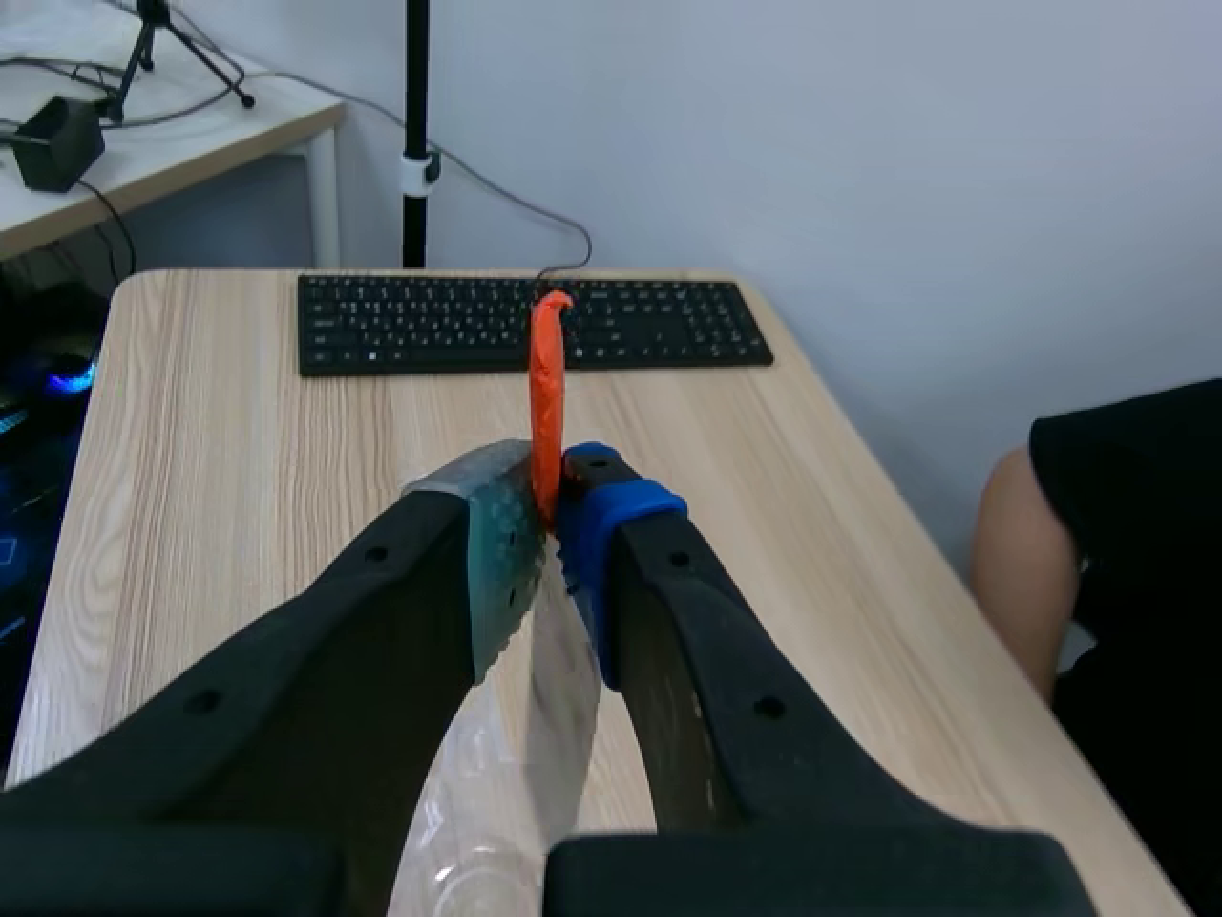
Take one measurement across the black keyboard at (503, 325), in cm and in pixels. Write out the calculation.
Real size ≈ 40.5 cm
Edge pixels: (298, 325), (757, 325)
Apparent size = 757 - 298 = 459 px
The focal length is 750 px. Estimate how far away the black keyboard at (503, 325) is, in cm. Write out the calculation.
Distance from the camera = focal length × real size / apparent size = 750 × 40.5 / 459 = 66.2 cm
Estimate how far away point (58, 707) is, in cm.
37.9
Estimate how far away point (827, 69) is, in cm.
65.6
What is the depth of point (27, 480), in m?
0.988
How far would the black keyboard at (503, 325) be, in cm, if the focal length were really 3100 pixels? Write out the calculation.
Distance from the camera = focal length × real size / apparent size = 3100 × 40.5 / 459 = 273.5 cm
